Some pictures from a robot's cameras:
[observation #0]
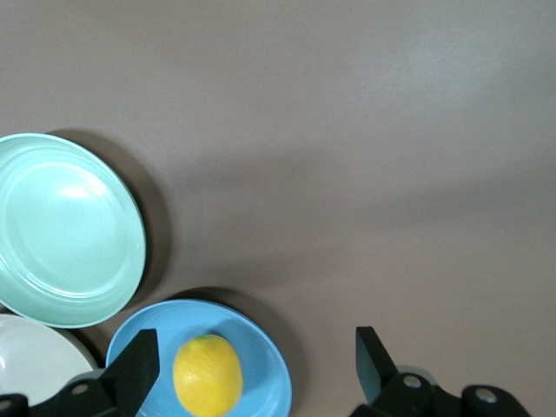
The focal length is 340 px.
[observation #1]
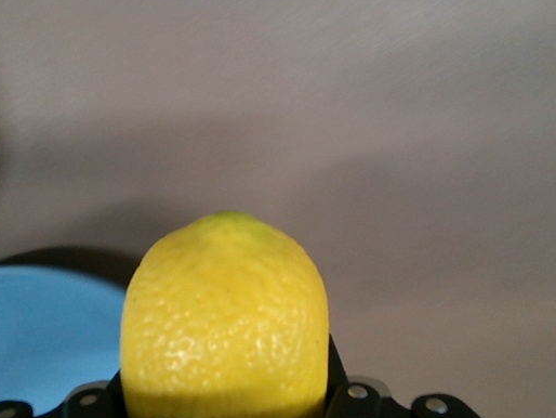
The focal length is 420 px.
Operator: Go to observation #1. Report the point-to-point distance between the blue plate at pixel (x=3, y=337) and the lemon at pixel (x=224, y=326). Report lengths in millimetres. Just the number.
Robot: 188
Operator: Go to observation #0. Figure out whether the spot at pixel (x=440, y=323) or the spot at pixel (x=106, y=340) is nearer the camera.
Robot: spot at pixel (x=440, y=323)
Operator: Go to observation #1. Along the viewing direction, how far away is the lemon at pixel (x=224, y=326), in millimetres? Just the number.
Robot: 102
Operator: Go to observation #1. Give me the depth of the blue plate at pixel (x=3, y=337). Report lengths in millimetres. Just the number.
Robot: 224
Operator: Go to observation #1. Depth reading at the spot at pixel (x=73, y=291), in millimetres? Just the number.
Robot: 214
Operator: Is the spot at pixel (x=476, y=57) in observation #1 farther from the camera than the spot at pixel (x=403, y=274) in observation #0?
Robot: Nope
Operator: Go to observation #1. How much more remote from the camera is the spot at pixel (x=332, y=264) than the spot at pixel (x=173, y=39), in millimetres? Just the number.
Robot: 40
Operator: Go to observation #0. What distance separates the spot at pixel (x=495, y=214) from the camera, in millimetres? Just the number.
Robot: 289
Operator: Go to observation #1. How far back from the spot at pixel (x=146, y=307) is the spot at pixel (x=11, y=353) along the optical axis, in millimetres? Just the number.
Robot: 121
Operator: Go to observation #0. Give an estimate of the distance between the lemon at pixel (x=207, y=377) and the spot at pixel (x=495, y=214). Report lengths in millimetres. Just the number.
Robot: 294
